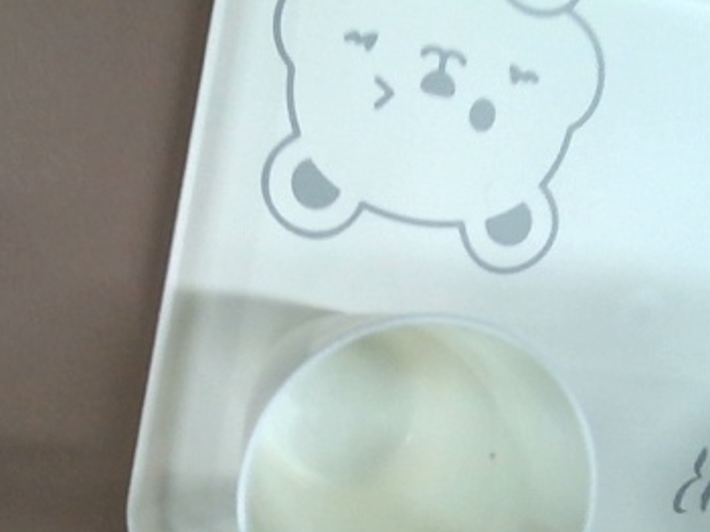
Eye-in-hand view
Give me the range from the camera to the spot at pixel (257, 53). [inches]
about 9 in
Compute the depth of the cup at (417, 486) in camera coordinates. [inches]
about 9 in
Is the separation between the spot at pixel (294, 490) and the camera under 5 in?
no
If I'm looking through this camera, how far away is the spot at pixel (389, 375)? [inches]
about 9 in
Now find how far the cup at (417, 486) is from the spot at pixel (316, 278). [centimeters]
about 7 cm
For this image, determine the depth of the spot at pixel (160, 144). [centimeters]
about 23 cm
